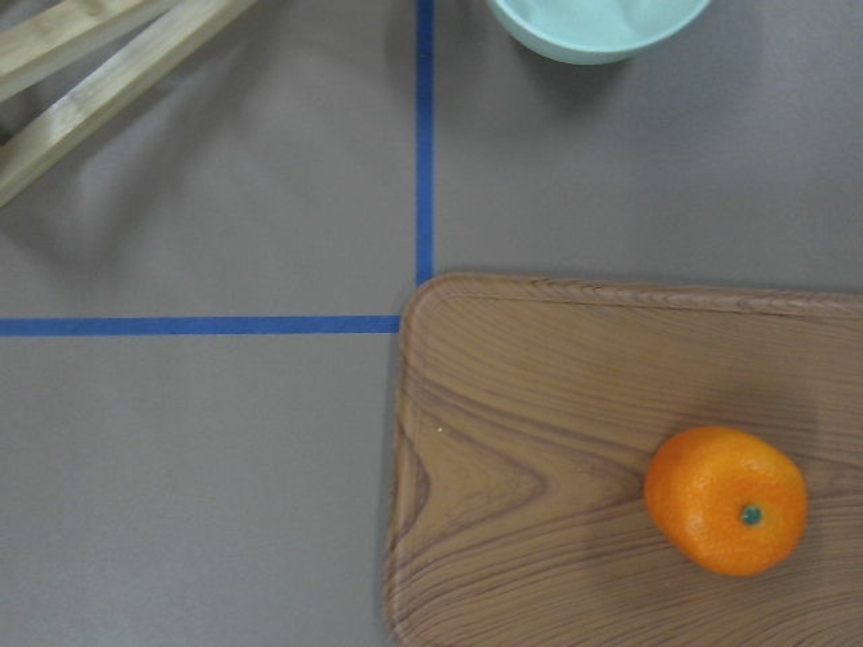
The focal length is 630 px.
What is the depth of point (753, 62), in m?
0.366
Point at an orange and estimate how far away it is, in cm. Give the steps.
Pixel: (726, 498)
Endpoints: (695, 561), (757, 437)
Size in pixels = sqrt((757 - 695)^2 + (561 - 437)^2) = 139 px
Real size: about 6.8 cm
Distance = focal length * real size / size in pixels = 630 * 6.8 / 139 = 30.8 cm
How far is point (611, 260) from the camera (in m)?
0.361
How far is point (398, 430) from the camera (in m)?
0.352
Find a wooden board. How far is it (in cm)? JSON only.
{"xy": [544, 390], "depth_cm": 35.0}
